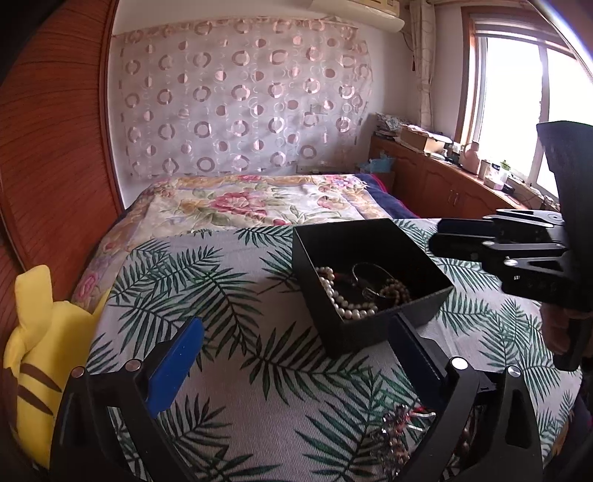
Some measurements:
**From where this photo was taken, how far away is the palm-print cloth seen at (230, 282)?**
It's about 24.9 cm away.

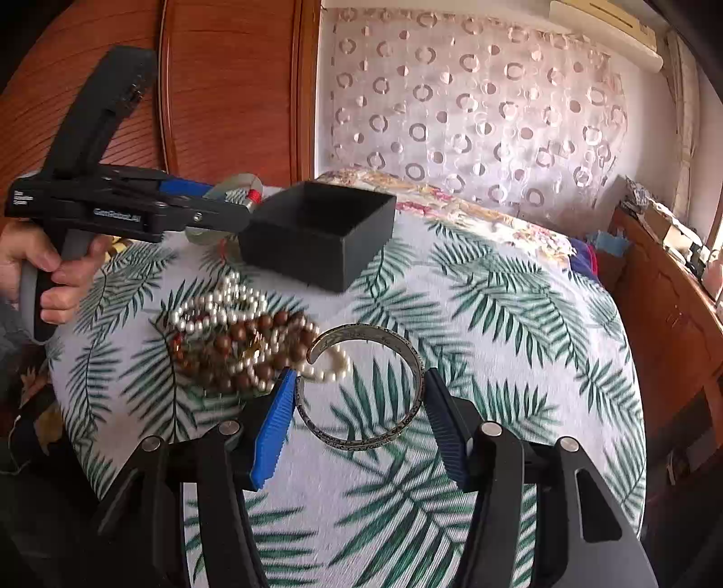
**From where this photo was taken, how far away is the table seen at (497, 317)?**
It's about 23.4 cm away.

